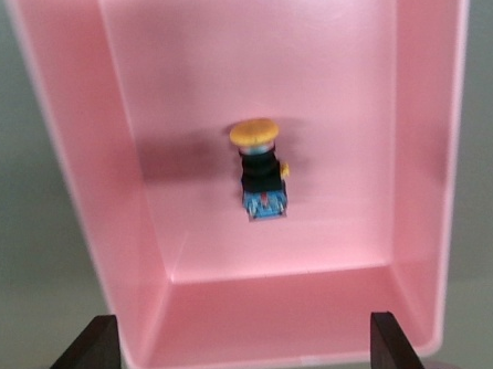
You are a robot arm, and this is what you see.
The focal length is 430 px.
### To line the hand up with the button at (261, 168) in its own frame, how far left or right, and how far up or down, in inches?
0.1 in to the right, 1.4 in up

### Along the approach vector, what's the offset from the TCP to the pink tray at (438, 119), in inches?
4.3 in

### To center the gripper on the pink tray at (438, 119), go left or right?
right

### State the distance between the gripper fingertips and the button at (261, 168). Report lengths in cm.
18.2 cm

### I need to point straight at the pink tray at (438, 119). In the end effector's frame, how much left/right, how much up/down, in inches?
4.5 in to the right, 3.0 in up

